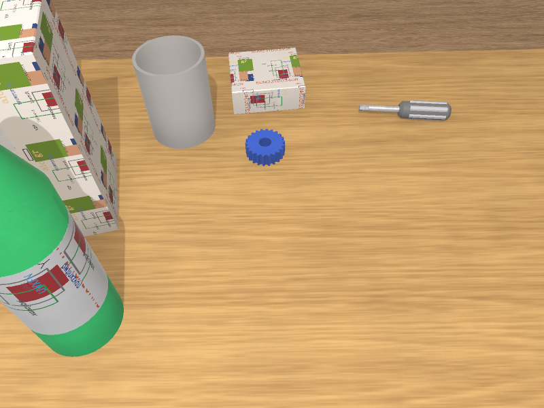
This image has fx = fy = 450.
Input: For this image, determine the depth of the gear seen at (265, 147).
Output: 43.7 cm.
Input: 19 cm: is pixel (15, 324) farther than that from the camera?
Output: Yes.
Input: Find the distance between the mug seen at (177, 93) and the camera.
Output: 40.5 cm.
Input: The screwdriver seen at (415, 109) is how far from the camera?
Output: 46.5 cm.
Input: From where this photo was taken, how far away is the box seen at (266, 81)?
Output: 47.7 cm.
Input: Distance of pixel (44, 400) from camera < 60 cm?
Output: Yes.
